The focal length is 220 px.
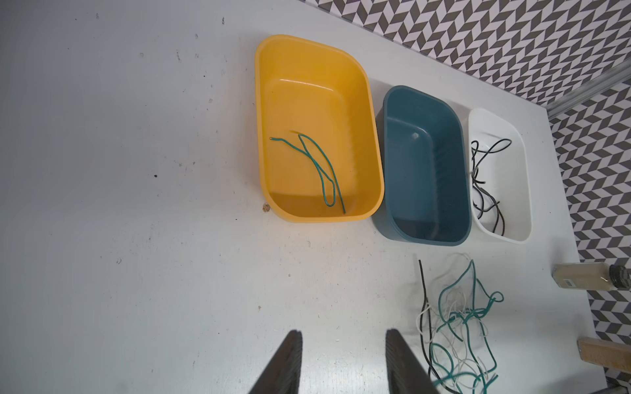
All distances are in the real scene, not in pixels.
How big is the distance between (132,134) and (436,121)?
480mm

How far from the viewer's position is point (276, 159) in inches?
13.23

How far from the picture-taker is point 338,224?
0.352 meters

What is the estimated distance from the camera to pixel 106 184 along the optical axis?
24.7 centimetres

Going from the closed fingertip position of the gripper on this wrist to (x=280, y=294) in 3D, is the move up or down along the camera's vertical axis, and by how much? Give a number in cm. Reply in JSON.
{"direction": "down", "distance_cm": 4.9}

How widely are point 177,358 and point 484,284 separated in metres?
0.512

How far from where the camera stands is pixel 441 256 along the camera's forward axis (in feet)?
1.387

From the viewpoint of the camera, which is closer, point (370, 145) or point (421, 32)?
point (370, 145)

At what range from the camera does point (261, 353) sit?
0.268 m

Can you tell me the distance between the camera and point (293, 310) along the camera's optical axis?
296mm

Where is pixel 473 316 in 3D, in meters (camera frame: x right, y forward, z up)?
(0.247, 0.410, -0.175)

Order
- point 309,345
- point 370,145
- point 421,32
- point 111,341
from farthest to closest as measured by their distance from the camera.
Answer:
1. point 421,32
2. point 370,145
3. point 309,345
4. point 111,341

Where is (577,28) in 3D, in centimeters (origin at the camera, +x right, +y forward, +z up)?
(51.9, 48.2, 38.8)

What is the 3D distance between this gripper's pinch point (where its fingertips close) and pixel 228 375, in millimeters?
229

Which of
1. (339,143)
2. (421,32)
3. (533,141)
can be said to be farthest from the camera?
(533,141)

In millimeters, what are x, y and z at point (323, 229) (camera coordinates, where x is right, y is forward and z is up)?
(-23, 339, -22)

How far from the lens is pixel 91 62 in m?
0.271

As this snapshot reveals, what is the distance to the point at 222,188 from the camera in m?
0.293

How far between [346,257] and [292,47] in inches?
12.02

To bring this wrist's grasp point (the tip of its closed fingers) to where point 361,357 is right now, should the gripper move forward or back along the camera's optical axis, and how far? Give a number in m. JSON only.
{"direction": "back", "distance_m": 0.018}

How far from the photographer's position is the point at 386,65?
0.482 meters

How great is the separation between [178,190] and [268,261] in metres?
0.139

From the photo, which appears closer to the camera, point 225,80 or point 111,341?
point 111,341

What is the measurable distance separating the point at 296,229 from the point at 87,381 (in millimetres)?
242

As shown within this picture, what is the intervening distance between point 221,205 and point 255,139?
107 millimetres

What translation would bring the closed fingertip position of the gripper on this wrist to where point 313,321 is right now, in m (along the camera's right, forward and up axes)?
(-0.035, 0.210, -0.087)

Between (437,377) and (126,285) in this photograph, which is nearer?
(126,285)
